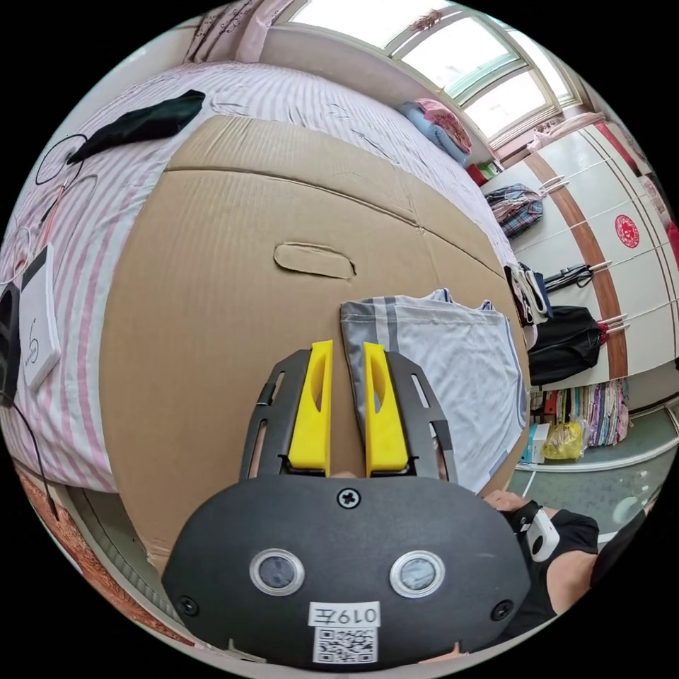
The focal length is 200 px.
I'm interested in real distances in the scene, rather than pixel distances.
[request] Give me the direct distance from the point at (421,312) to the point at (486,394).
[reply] Between the point at (421,312) and the point at (486,394), the distance is 269 millimetres.
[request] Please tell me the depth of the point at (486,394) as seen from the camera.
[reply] The camera's distance to the point at (486,394) comes out to 369 millimetres.
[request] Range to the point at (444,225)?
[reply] The camera is separated from the point at (444,225) by 470 millimetres.
